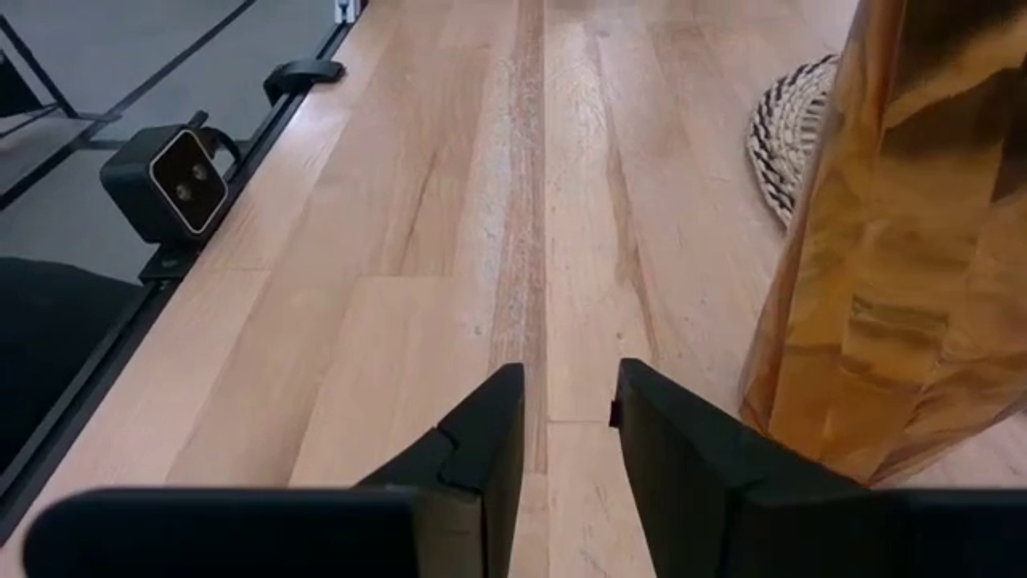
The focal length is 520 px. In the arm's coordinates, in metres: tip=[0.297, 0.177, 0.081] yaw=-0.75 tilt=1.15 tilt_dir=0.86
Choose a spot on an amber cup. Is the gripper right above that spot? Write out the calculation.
Amber cup: pixel (915, 241)
Going straight down, the gripper lands at: (570, 534)
Offset right in the image ≈ 0.081 m
Offset up in the image ≈ 0.026 m
Image right, in the arm's axes = (cos(yaw), sin(yaw)) = (cos(-0.75), sin(-0.75)) = (0.732, -0.682)
Image up, in the arm's axes = (-sin(yaw), cos(yaw)) = (0.682, 0.732)
Move = offset right · image right + offset up · image up = 0.081 · (0.732, -0.682) + 0.026 · (0.682, 0.732) = (0.077, -0.036) m
Target = tip + move = (0.297, 0.177) + (0.077, -0.036) = (0.374, 0.141) m
Distance to move = √(0.077² + (-0.036)²) = 0.085 m
Lined up (within 0.02 m)? 0.085 ≥ 0.02, so no
